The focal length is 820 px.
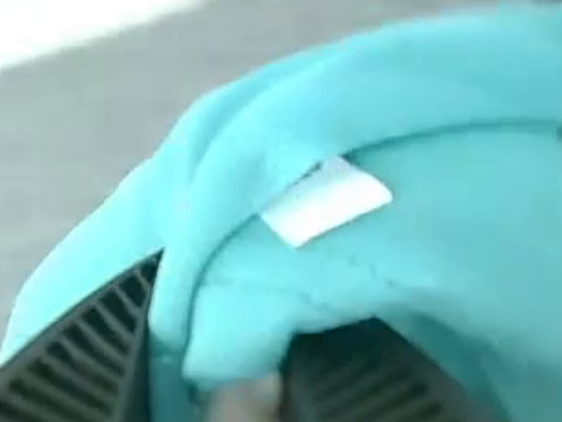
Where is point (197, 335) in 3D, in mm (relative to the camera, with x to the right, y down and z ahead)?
(-11, 17, 114)

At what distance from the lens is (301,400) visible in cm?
10.1

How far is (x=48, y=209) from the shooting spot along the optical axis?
0.448 m

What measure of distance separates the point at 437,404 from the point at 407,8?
0.354 m

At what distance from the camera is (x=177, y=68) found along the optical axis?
456 mm

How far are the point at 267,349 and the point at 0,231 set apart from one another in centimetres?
37.3

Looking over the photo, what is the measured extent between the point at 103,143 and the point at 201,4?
3.90 inches

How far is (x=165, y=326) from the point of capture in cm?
11.4

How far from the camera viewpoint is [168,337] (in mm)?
114

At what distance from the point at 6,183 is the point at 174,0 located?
0.142 meters

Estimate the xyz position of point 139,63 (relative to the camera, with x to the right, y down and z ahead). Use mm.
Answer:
(-82, -85, 468)

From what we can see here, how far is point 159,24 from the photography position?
1.556 ft

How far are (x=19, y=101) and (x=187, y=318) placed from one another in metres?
0.406

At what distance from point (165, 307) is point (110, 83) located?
37.4 centimetres

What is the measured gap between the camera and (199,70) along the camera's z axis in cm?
45.2

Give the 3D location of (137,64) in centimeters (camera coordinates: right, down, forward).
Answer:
(-8.3, -8.4, 46.7)

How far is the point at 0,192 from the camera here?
1.517 ft

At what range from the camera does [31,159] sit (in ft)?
1.525
